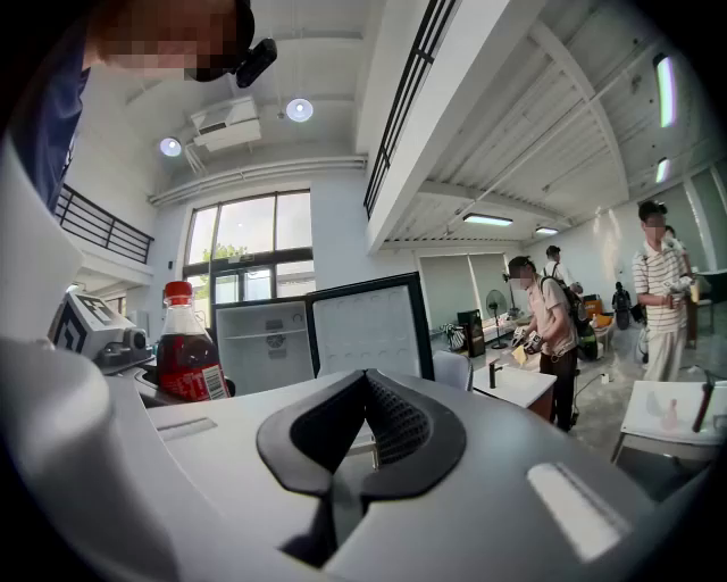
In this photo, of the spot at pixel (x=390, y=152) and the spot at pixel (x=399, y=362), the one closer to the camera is the spot at pixel (x=399, y=362).
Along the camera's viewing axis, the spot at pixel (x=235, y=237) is 353 cm out.
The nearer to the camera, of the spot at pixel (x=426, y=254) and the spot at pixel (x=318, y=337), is the spot at pixel (x=318, y=337).
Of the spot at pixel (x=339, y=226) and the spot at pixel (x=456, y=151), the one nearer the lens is the spot at pixel (x=456, y=151).
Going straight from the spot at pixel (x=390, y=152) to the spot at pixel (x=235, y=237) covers 390 cm.
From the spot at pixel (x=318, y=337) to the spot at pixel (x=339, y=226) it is 345 cm.
